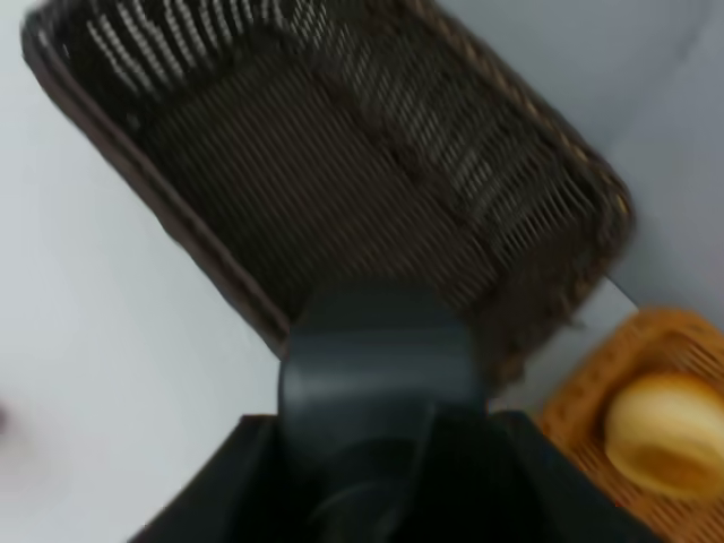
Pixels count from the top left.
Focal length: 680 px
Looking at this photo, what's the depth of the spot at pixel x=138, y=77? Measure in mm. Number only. 436
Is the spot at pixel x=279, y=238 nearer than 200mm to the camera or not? Nope
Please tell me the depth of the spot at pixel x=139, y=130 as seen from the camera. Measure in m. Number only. 0.448
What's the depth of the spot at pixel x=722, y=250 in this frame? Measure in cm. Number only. 37.6
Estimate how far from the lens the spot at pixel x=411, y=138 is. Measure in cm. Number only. 45.9
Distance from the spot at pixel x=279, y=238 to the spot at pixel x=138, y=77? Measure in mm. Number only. 135
